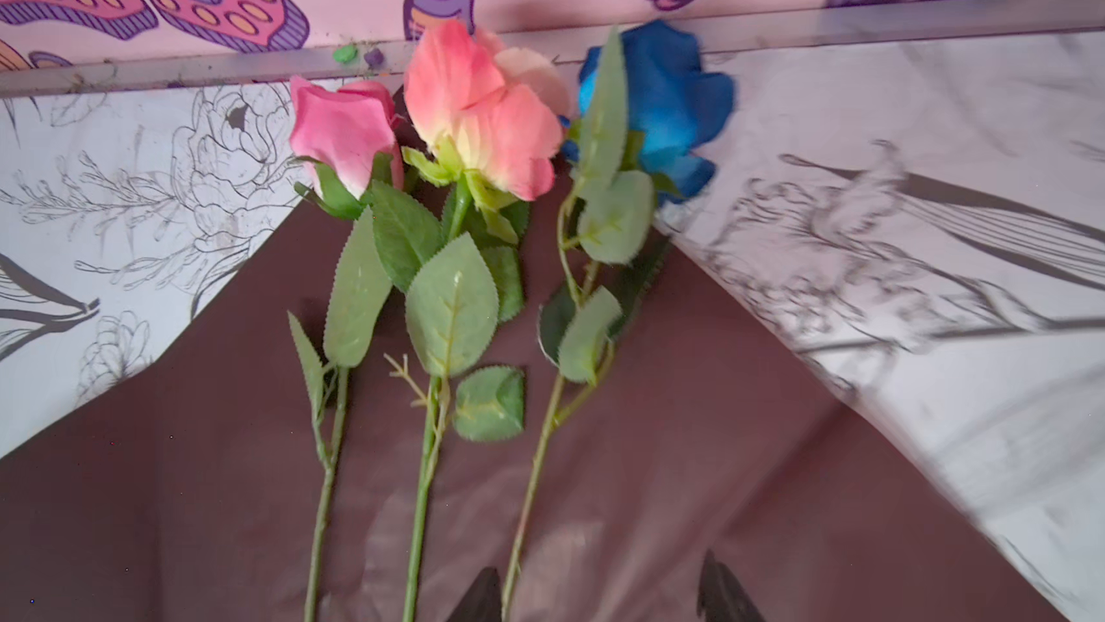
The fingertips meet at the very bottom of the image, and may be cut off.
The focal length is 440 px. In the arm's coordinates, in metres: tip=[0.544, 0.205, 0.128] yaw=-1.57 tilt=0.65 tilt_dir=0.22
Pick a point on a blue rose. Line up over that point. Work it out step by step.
Blue rose: at (679, 99)
Where the gripper would land: (635, 500)
Gap right in the picture ~ 0.024 m
Gap up in the picture ~ 0.144 m
Picture right, in the arm's axes = (cos(yaw), sin(yaw)) = (cos(-1.57), sin(-1.57)) = (0.001, -1.000)
Picture up, in the arm's axes = (-sin(yaw), cos(yaw)) = (1.000, 0.001)
Move = gap right * picture right + gap up * picture up = 0.024 * (0.001, -1.000) + 0.144 * (1.000, 0.001) = (0.144, -0.024) m
Goal = tip + move = (0.544, 0.205) + (0.144, -0.024) = (0.688, 0.181) m
Length of the move = sqrt(0.144**2 + (-0.024)**2) = 0.146 m
Already lined up (within 0.02 m)? 0.146 >= 0.02, so no
